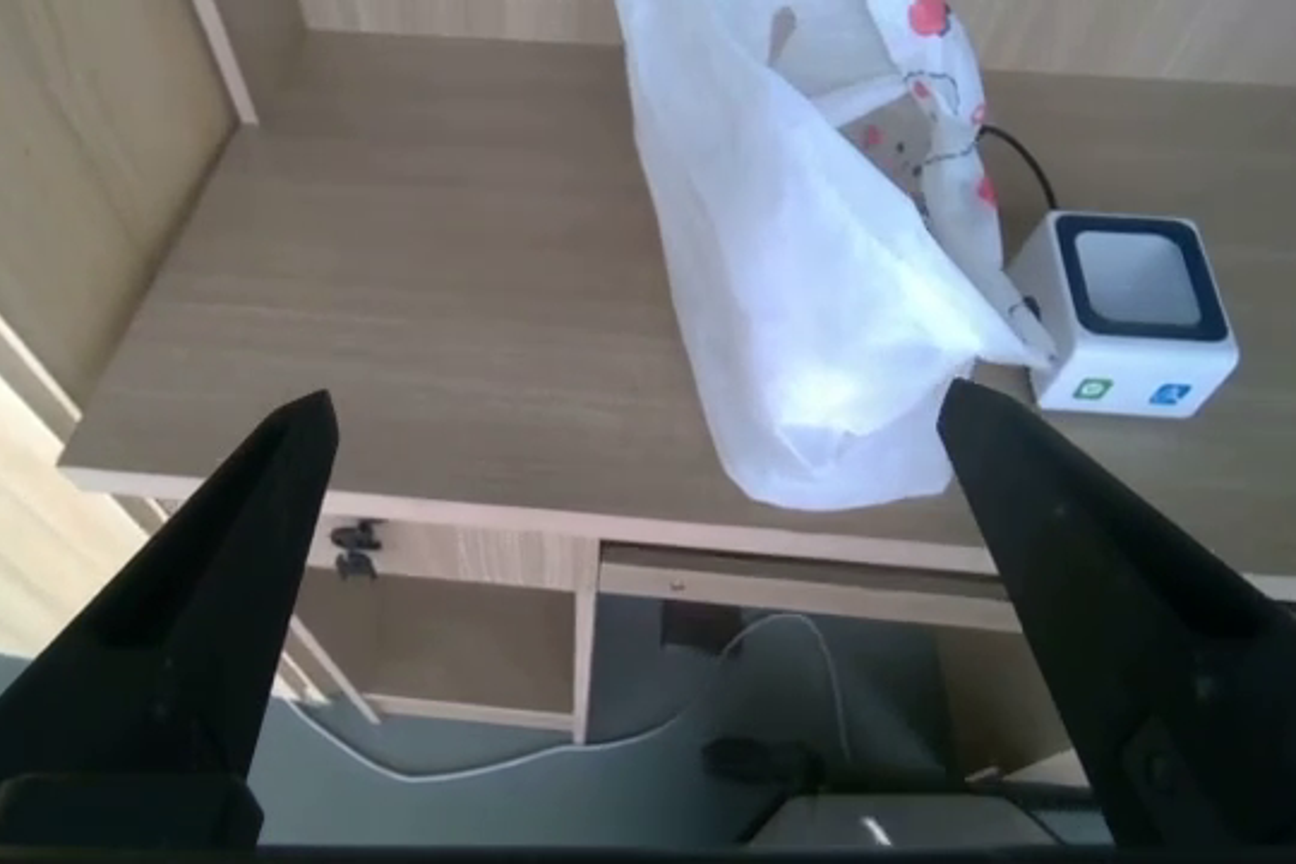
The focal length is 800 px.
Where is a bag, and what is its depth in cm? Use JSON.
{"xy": [826, 289], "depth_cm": 33.5}
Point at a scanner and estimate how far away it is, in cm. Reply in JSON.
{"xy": [1138, 301], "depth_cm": 46.4}
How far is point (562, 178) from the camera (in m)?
0.61
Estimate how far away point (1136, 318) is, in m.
0.46
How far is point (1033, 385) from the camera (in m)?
0.49
